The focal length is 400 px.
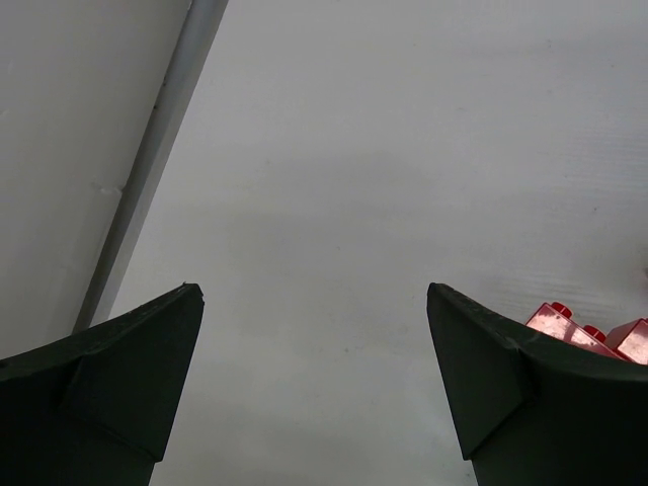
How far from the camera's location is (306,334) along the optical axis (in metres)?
0.265

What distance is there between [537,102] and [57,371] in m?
0.311

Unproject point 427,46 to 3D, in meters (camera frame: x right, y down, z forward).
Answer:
(0.082, -0.164, 0.319)

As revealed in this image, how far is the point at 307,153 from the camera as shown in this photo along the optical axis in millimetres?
314

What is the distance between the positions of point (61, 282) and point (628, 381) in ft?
1.415

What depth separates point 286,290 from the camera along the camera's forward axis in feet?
0.918

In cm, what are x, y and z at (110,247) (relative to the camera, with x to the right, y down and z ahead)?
(-22.4, -0.1, 40.8)

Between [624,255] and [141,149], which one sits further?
[141,149]

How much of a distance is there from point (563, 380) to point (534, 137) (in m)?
0.251

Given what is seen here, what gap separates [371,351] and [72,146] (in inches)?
13.06

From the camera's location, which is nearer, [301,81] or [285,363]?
[285,363]

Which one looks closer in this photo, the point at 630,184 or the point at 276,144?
the point at 630,184

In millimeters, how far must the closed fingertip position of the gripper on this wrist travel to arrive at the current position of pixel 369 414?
126

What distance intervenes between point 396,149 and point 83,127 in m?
0.300

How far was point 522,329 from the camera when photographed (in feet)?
0.311

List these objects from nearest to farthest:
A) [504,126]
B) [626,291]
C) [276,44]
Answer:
[626,291] → [504,126] → [276,44]

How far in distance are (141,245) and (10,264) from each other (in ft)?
0.354

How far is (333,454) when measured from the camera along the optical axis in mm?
236

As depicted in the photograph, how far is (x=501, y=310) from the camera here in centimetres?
23.8

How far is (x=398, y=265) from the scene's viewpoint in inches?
10.40

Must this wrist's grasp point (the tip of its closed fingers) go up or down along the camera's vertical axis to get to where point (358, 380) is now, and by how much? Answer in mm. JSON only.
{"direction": "down", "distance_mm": 66}

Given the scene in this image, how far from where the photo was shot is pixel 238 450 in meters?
0.252

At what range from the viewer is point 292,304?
0.275 meters

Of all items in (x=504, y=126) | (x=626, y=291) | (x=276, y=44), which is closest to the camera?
(x=626, y=291)

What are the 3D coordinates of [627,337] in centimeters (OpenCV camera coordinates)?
(12.5, 3.7, 16.3)

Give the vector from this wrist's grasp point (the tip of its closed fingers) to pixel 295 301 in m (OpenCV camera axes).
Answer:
(-0.016, 0.020, 0.126)

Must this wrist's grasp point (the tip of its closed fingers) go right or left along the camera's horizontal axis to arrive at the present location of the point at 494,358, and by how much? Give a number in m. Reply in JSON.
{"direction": "right", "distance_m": 0.043}
